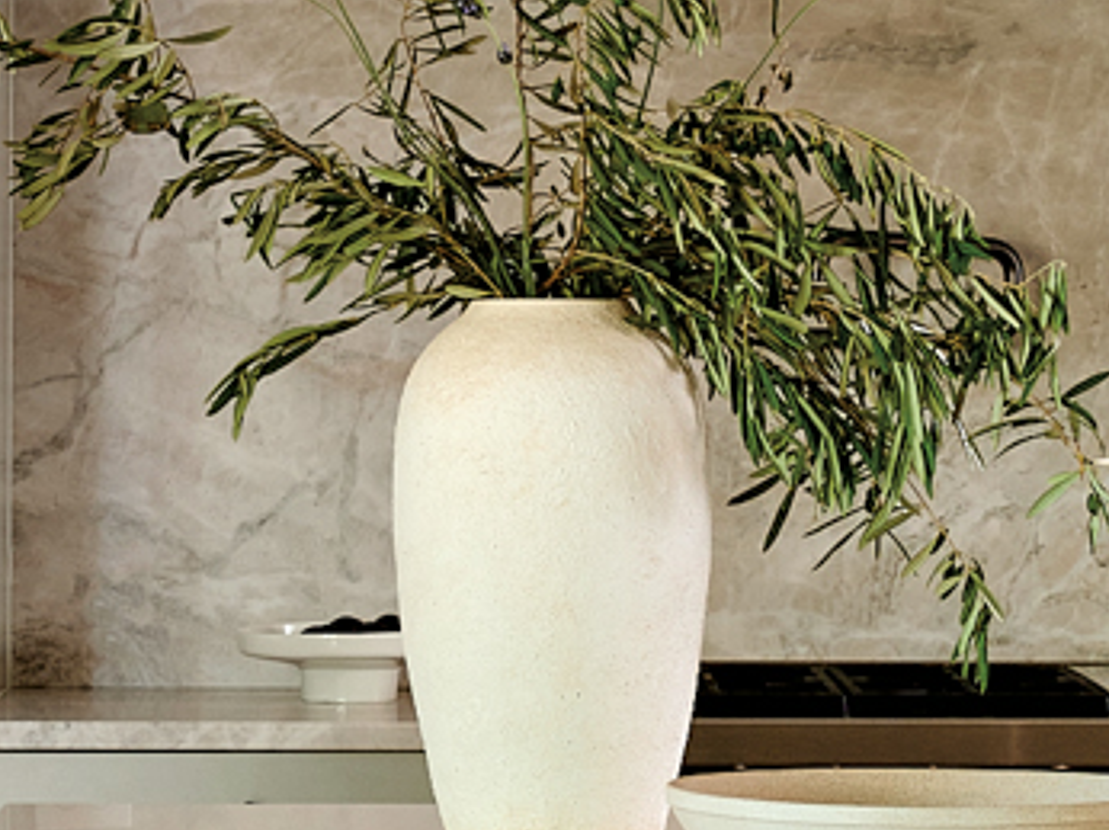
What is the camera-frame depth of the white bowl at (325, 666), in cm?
425.8
